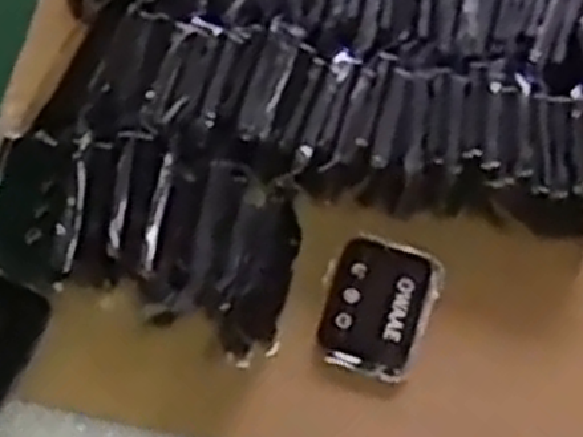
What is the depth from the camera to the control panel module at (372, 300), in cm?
68.9
